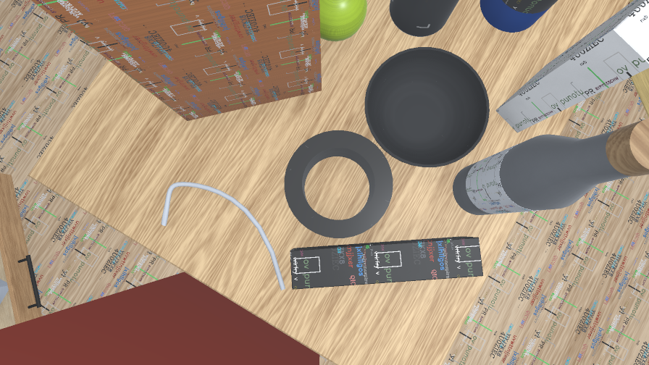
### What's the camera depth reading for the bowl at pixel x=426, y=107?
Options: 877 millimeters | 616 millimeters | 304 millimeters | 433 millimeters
433 millimeters

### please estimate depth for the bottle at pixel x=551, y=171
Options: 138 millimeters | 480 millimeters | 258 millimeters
258 millimeters

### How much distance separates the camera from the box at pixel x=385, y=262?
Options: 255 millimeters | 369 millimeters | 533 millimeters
369 millimeters

